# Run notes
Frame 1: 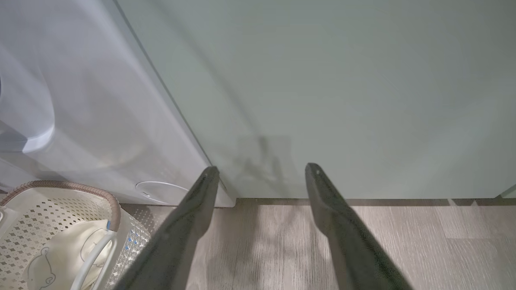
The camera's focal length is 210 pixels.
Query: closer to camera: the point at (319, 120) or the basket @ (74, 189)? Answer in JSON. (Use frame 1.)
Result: {"result": "point at (319, 120)"}
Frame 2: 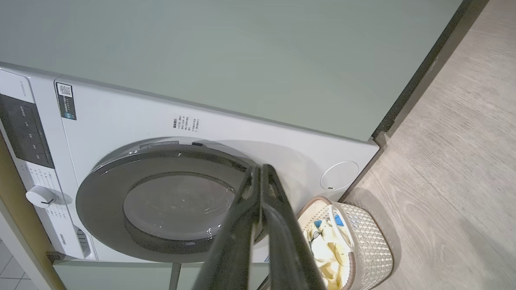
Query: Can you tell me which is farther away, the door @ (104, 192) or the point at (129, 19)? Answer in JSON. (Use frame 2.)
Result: {"result": "door @ (104, 192)"}
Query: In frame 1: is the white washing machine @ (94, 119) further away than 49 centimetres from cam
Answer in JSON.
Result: {"result": false}
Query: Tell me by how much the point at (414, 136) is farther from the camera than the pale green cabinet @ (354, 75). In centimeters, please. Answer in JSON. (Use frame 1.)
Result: {"result_cm": 4.8}
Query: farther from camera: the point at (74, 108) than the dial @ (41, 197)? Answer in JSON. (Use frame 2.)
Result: {"result": false}
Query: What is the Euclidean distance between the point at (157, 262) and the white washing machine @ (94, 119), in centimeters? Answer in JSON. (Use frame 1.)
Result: {"result_cm": 22.5}
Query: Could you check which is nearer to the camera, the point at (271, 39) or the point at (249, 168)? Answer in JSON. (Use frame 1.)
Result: {"result": "point at (271, 39)"}
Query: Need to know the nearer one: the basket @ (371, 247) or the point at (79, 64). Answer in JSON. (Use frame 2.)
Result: {"result": "point at (79, 64)"}
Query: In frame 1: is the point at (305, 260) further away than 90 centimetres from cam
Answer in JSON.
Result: {"result": false}
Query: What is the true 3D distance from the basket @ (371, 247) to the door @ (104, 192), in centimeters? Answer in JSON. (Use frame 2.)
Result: {"result_cm": 58.2}
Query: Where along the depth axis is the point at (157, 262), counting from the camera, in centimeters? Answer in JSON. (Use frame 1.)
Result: {"result_cm": 5.8}
